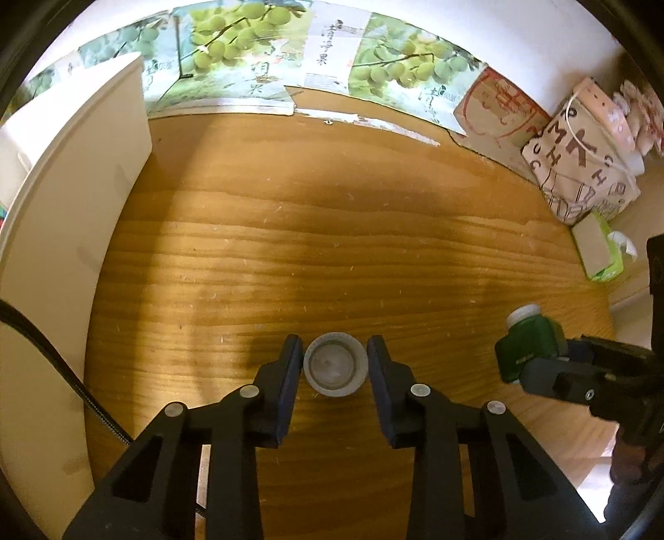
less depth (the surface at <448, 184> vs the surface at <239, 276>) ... the surface at <239, 276>
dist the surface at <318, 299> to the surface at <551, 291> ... 0.256 meters
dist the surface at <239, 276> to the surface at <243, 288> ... 0.007 meters
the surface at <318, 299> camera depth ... 0.140 meters
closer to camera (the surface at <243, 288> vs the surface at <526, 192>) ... the surface at <243, 288>
